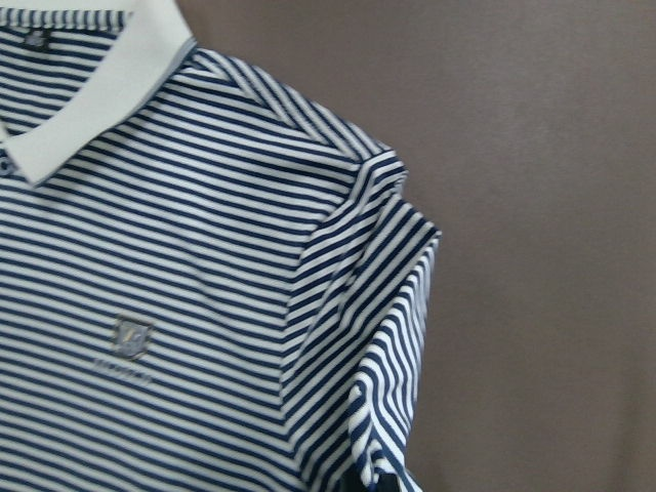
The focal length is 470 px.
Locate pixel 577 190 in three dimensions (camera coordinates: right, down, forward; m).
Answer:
(0.120, -0.026, 0.229)

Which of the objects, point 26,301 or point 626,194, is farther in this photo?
point 26,301

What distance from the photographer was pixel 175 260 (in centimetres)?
24.2

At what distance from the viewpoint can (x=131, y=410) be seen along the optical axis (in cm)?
23.0

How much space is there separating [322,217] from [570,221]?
0.391ft

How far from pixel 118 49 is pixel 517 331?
0.830 feet

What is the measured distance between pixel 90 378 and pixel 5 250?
8.4 cm

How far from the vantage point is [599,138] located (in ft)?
0.757

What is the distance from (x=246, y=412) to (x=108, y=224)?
0.121m

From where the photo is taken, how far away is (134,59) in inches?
9.99

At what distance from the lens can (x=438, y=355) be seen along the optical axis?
22.6 cm

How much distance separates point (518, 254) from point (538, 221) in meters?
0.019

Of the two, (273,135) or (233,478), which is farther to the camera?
(273,135)

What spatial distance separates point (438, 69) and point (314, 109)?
6.7 centimetres

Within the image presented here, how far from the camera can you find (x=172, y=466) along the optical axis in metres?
0.225

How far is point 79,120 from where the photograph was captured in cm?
25.3

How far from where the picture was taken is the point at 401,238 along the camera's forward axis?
22.4cm

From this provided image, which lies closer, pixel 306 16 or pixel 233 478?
pixel 233 478

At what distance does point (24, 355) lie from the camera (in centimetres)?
24.3

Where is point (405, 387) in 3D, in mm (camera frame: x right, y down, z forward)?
(30, 57, 190)

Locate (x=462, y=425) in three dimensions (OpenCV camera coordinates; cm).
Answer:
(6.2, 8.4, 22.0)
